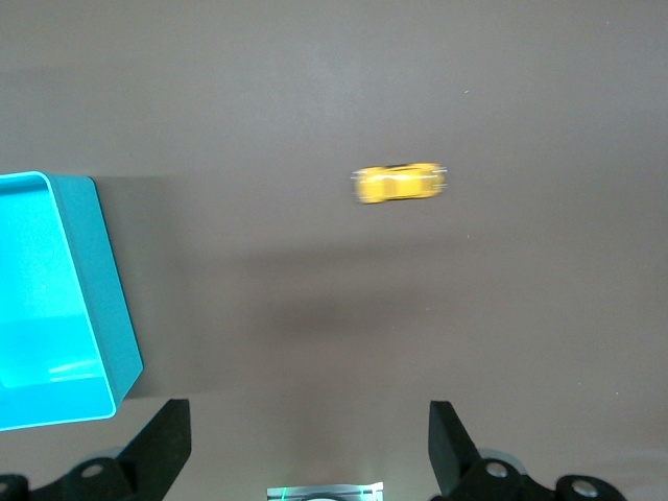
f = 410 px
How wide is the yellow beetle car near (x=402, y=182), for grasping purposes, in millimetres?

That'd be about 45 millimetres.

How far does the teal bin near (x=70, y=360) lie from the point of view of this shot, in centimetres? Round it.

It's about 62 centimetres away.

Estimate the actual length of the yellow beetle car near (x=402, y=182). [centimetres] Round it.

12 centimetres end to end.

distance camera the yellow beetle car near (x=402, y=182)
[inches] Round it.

22 inches.

